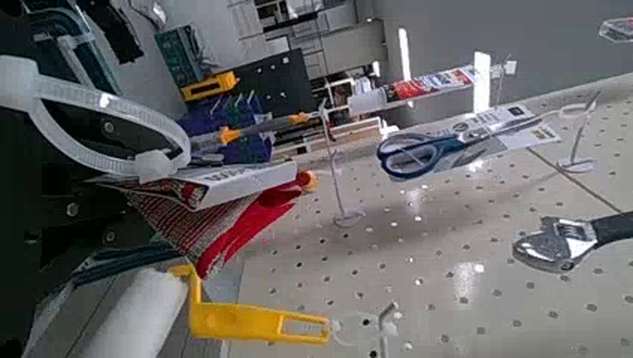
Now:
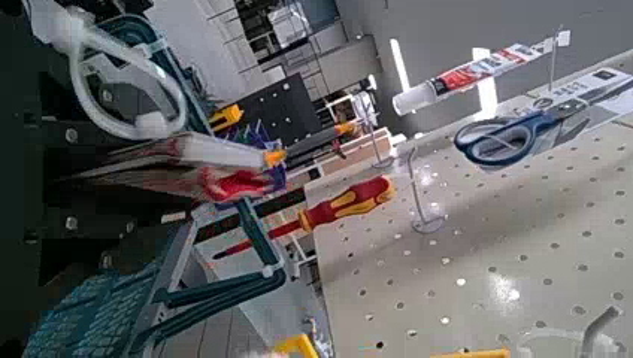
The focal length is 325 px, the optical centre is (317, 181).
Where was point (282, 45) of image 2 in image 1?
[292, 15]
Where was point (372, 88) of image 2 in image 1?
[375, 75]
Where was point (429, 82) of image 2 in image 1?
[382, 89]
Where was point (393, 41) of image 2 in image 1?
[401, 30]
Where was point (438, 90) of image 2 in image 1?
[388, 97]
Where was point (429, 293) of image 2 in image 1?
[326, 278]
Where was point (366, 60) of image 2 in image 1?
[373, 45]
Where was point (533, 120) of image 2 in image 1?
[447, 141]
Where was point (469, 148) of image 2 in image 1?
[384, 158]
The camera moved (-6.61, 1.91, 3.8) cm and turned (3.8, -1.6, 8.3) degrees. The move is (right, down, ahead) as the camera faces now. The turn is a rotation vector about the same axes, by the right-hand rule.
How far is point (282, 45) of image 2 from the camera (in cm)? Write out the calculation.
Match in image 1: (292, 15)
Lens distortion: small
With the camera's turn undone = (292, 15) rotated by (-3.8, 1.6, -8.3) degrees = (280, 46)
Disparity in x = 280 − 282 = -2 px, too small to triangulate
Depth by eye ≈ 530.7 cm
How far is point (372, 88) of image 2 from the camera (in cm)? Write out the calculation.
Match in image 1: (375, 75)
Lens distortion: small
With the camera's turn undone = (375, 75) rotated by (-3.8, 1.6, -8.3) degrees = (369, 90)
Disparity in x = 369 − 372 = -3 px, too small to triangulate
Depth by eye ≈ 539.3 cm
